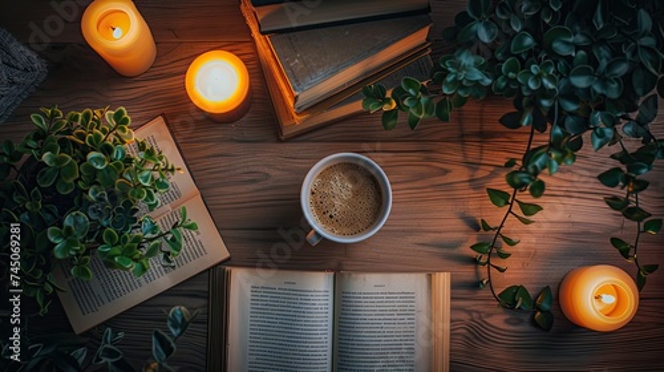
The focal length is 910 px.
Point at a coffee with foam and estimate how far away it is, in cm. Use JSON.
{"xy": [345, 198], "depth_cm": 89.6}
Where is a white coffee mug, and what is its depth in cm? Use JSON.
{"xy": [343, 195], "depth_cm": 89.7}
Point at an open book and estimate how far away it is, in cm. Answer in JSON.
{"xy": [158, 275], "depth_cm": 92.4}
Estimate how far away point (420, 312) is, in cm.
91.9
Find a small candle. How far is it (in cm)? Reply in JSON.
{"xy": [599, 296], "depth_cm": 89.7}
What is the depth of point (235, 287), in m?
0.919
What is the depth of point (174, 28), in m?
0.952
